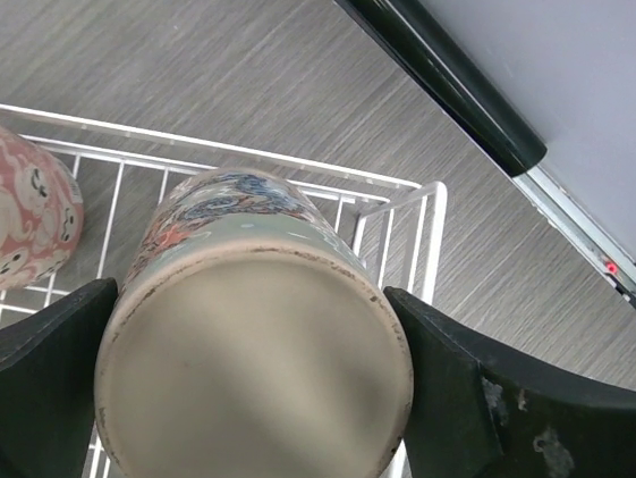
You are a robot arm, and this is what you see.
Query: How long would a straight line from the surface at (x=622, y=175) to the surface at (x=421, y=24) be? Answer in a sentence.
Result: It comes to 17.1 cm.
Query: What distance is the surface at (x=386, y=404) from the camera at? Tell me briefly.
Result: 11.2 cm or so.
Query: distance the surface at (x=108, y=145) and the surface at (x=53, y=43)
Tell me briefly.
Result: Around 8.3 cm.
Query: Can you see whether the surface at (x=622, y=175) or the surface at (x=303, y=227) is farther from the camera? Tell me briefly.
Result: The surface at (x=622, y=175).
Query: Give me the direct distance from the surface at (x=341, y=69) to the surface at (x=303, y=227). Answer in a sentence.
Result: It's about 25.6 cm.
Query: Can you tell how far the surface at (x=108, y=145) is from the camera? Tell me briefly.
Result: 32.1 cm, roughly.
Query: Please report the distance between the lens and the surface at (x=53, y=43). Tell me briefly.
Result: Somewhere near 32.0 cm.
